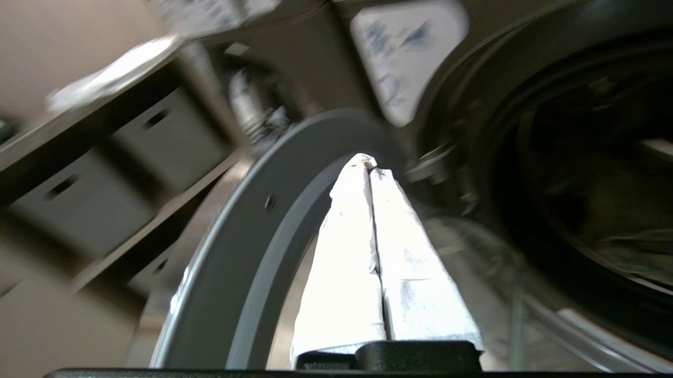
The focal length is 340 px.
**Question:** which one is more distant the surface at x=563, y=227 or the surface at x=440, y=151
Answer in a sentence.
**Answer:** In this photo, of the surface at x=563, y=227 and the surface at x=440, y=151, the more distant one is the surface at x=563, y=227.

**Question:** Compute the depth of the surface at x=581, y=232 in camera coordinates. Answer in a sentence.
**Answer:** In camera coordinates, the surface at x=581, y=232 has a depth of 560 mm.

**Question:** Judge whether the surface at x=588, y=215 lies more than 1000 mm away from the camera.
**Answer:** No.

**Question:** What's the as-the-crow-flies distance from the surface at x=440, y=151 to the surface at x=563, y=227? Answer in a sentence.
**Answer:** The Euclidean distance from the surface at x=440, y=151 to the surface at x=563, y=227 measures 281 mm.

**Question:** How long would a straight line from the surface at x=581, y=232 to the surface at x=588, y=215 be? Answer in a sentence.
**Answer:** The surface at x=588, y=215 lies at a distance from the surface at x=581, y=232 of about 31 mm.

